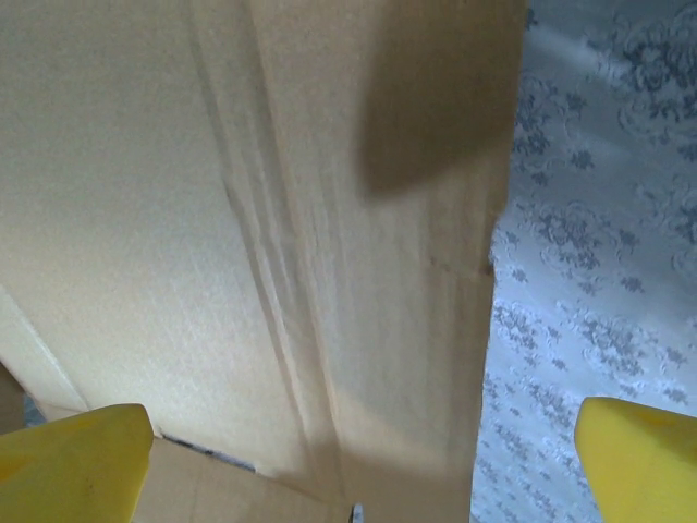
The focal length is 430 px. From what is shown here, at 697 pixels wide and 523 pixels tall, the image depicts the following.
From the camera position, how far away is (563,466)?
0.432 metres

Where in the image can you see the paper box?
[219,217]

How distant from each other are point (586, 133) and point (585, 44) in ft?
0.158

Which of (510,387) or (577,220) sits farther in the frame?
(510,387)

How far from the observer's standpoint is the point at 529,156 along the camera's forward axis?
28.3 centimetres

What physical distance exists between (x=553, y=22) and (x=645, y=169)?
0.309 ft

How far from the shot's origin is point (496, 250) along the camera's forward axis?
353mm

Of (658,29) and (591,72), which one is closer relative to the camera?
(658,29)

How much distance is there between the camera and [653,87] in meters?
0.208

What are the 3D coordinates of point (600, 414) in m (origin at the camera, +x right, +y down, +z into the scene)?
(0.049, 0.030, 0.084)

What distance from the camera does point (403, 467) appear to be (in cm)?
14.7

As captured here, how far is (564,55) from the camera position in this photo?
0.233m

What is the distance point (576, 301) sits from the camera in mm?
313

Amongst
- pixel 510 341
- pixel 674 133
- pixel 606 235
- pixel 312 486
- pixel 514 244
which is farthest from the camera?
pixel 510 341

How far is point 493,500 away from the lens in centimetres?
61.2

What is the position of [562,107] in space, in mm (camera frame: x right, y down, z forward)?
(123, -91, 249)

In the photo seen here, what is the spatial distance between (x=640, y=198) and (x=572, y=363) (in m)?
0.162

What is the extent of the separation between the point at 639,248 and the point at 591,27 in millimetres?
129
